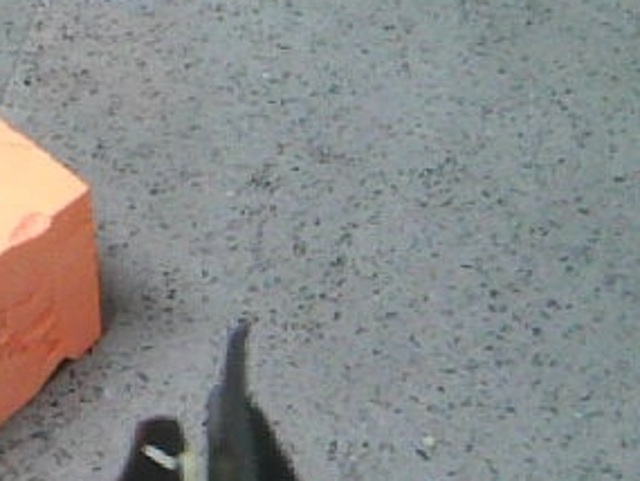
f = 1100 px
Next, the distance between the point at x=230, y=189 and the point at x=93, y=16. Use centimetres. around 9.0 centimetres
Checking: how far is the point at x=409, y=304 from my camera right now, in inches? around 11.9 inches
